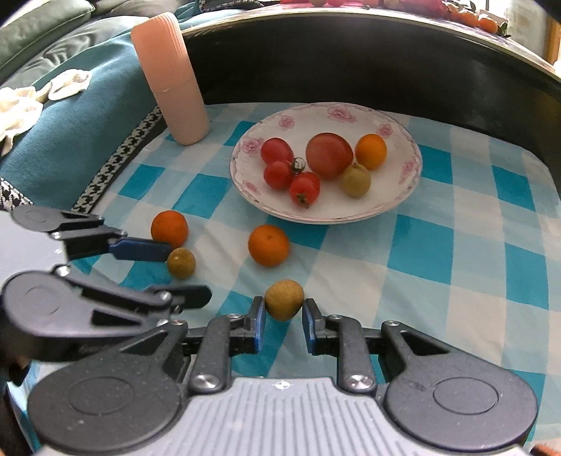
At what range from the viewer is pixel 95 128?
247mm

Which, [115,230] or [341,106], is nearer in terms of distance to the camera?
[115,230]

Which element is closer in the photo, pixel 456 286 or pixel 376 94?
pixel 456 286

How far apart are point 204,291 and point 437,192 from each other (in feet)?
0.72

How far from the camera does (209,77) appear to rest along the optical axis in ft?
1.10

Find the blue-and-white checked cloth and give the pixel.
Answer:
(438,281)

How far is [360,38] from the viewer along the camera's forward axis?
21.1 cm

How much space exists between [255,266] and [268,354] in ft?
0.23

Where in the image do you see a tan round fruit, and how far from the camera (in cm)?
(284, 299), 13.2 cm

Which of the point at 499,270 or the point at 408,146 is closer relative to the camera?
the point at 499,270

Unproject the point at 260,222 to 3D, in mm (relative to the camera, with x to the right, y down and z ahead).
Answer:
(-19, -18, 229)

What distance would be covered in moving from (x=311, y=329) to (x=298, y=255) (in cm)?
10.7

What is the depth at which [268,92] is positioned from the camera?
1.083 ft

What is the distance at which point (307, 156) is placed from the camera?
0.23 meters

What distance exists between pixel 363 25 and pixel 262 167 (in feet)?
0.65

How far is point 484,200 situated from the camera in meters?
0.20

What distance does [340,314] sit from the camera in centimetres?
17.4

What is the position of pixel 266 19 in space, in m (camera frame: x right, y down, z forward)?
(-0.018, -0.264, 0.223)

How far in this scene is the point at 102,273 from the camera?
0.22m
